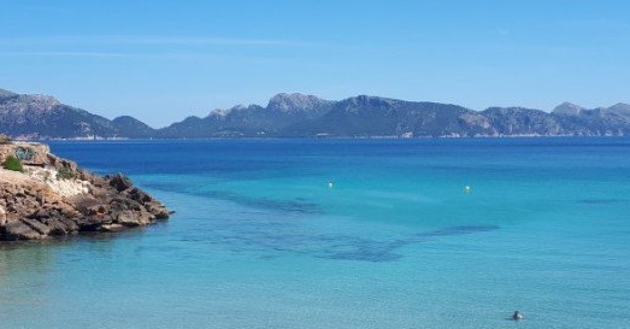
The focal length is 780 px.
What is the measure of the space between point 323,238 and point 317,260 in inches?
283

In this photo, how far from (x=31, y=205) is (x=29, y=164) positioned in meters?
5.59

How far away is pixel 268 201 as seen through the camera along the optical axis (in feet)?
214

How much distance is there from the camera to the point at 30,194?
4869 centimetres

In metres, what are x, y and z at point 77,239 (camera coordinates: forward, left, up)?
(45.51, 13.55, -4.31)

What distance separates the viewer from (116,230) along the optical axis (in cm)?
4836

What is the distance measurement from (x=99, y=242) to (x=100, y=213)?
18.7 ft

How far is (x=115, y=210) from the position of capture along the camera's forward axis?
50424 mm

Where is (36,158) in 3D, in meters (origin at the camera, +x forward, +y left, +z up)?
(53.48, 18.52, 0.35)

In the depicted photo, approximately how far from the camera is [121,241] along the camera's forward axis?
1744 inches

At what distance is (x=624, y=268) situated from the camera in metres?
33.5

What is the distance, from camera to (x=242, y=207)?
199ft

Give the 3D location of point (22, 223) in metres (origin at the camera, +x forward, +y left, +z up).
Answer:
(45.64, 16.69, -3.41)

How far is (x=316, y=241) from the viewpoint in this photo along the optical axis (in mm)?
42929

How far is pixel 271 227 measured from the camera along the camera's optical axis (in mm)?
49237
